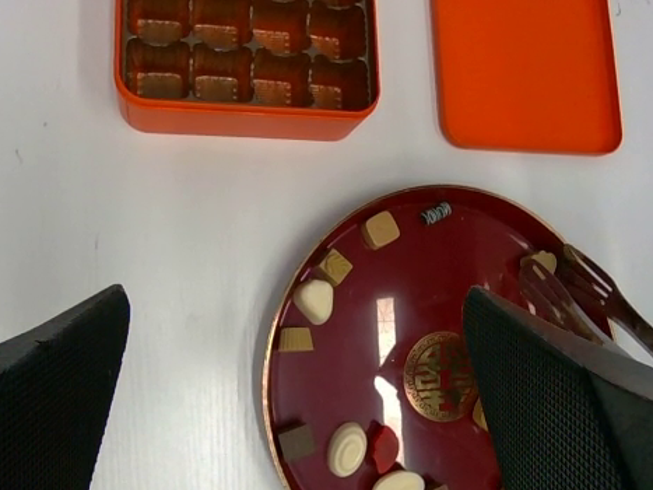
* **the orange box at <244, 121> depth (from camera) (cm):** 38.4
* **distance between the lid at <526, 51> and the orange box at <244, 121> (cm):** 28.7
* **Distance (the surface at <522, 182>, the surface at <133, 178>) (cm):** 32.8
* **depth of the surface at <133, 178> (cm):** 39.3
